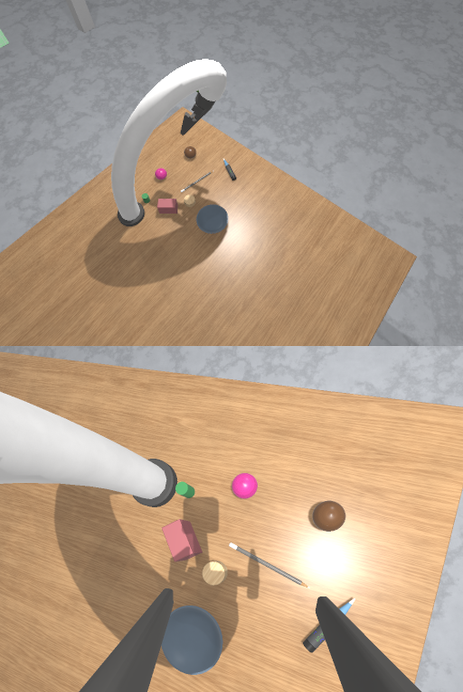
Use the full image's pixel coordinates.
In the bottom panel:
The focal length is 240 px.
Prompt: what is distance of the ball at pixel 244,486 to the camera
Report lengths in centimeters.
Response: 38.0 centimeters

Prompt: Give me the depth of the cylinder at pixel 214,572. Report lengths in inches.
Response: 15.6 inches

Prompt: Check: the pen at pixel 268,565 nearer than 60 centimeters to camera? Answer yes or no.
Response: yes

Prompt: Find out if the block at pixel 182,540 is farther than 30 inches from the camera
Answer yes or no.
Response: no

